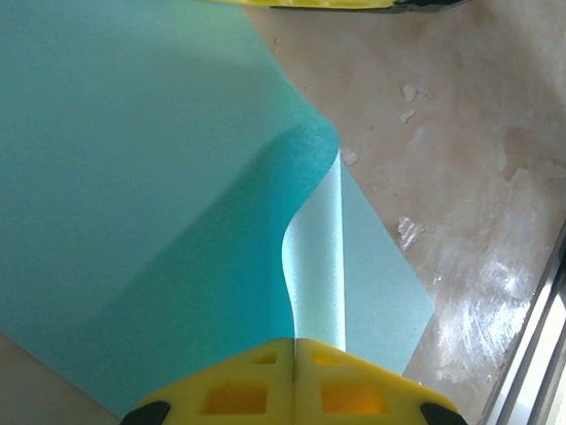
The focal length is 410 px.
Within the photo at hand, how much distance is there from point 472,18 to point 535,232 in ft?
0.42

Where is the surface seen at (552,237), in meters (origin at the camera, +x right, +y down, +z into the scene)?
(0.172, 0.016, 0.252)

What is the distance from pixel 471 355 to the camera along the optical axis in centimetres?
18.7

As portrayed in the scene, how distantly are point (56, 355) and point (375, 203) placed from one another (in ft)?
0.36

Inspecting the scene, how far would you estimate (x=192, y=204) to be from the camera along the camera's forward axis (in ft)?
0.35

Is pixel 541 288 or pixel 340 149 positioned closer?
pixel 340 149

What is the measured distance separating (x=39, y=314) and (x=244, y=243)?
0.05 metres

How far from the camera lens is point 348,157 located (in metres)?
0.14

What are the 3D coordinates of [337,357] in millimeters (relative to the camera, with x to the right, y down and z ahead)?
(11, 29, 81)

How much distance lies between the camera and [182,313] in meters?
0.10

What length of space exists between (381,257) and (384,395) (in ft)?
0.29

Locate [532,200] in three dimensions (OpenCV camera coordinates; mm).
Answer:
(149, -7, 238)

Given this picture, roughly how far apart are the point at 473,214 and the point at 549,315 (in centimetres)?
10.8

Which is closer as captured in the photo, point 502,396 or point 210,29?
point 210,29

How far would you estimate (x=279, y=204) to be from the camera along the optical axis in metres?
0.12

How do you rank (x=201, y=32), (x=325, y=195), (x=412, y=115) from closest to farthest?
(x=201, y=32)
(x=325, y=195)
(x=412, y=115)

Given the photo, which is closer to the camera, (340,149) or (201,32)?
(201,32)

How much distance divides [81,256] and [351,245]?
0.282ft

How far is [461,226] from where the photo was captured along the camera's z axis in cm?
18.7

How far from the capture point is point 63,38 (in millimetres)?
90

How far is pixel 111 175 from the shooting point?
95 millimetres

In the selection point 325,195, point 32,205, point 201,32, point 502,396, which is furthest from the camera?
point 502,396

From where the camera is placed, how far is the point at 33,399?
0.08 metres
